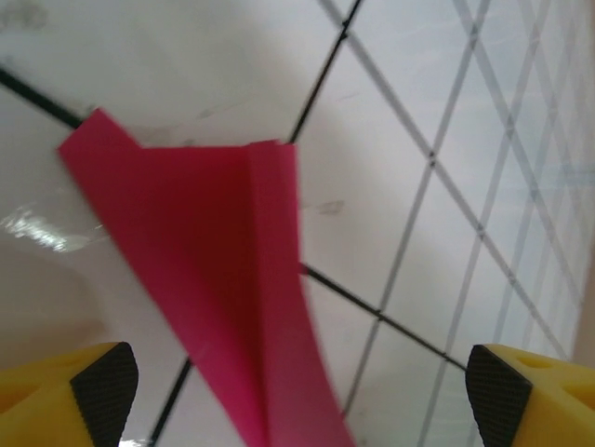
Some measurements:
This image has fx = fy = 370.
Does point [433, 40] lie farther from the camera than point [280, 233]?
=> yes
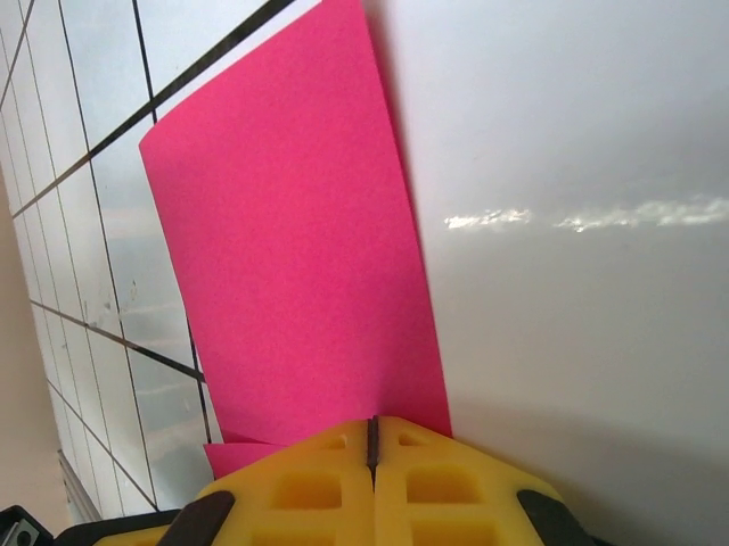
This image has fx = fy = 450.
Does point [174, 57] lie farther from the camera than point [572, 55]?
=> yes
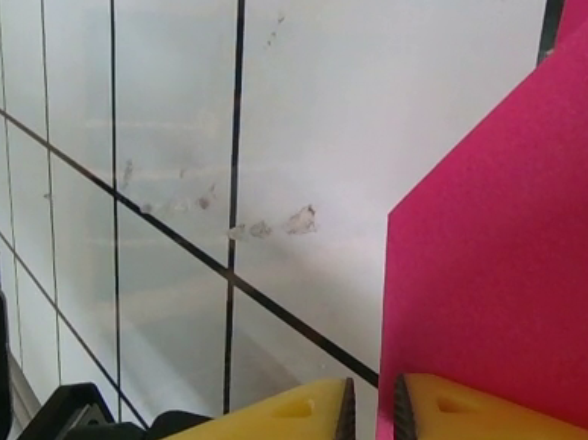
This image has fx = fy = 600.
Does point [482, 163] lie farther from the camera than point [117, 404]?
=> no
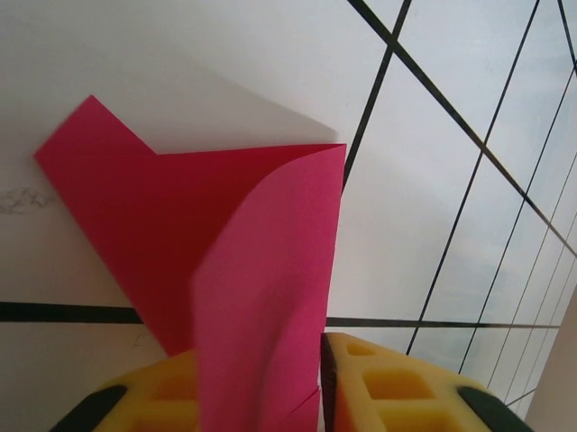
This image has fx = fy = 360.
Does point [167, 31] lie farther from the camera than point [332, 241]?
=> no
